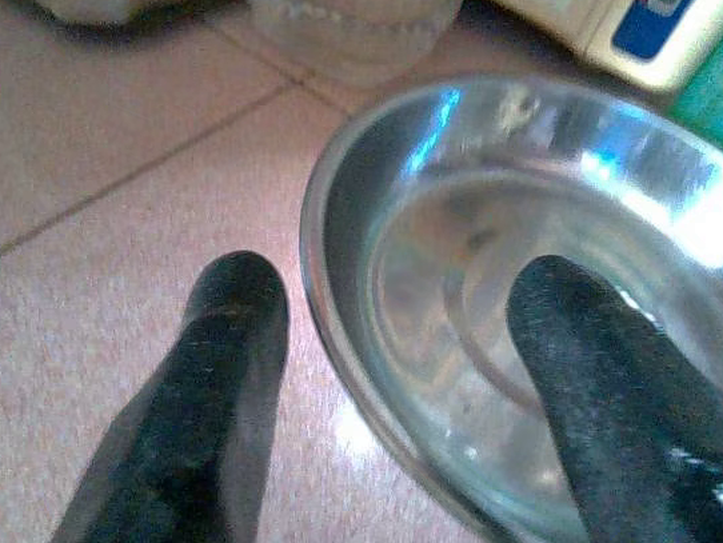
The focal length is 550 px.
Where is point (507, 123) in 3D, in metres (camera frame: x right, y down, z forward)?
(0.055, -0.056, 0.201)

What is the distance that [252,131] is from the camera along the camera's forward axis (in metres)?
0.199

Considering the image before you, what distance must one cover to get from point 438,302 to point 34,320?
0.113 metres

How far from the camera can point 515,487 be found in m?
0.133

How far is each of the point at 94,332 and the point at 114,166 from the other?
2.48 inches

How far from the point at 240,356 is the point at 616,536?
0.052 meters

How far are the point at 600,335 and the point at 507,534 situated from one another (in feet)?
0.116

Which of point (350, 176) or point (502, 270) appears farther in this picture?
point (502, 270)

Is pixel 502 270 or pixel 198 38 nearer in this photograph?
pixel 502 270

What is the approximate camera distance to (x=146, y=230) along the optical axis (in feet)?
0.545

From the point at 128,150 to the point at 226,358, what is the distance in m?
0.140

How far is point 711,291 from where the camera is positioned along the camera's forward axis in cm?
19.1

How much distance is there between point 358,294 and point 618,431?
0.325 ft

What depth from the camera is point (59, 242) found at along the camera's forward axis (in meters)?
0.159

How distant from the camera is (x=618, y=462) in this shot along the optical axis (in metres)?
0.067

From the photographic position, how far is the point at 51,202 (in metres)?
0.167

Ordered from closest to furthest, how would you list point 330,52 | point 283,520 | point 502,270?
point 283,520, point 502,270, point 330,52

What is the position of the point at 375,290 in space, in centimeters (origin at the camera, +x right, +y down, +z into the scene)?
(0.4, 0.6, 16.5)

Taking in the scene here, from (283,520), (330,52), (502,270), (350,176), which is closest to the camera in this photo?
(283,520)

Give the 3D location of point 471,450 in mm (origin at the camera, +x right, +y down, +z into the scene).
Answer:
(28, 46, 140)

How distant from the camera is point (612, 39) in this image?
20.7 centimetres

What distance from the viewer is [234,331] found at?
76 millimetres

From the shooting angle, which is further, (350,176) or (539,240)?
(539,240)
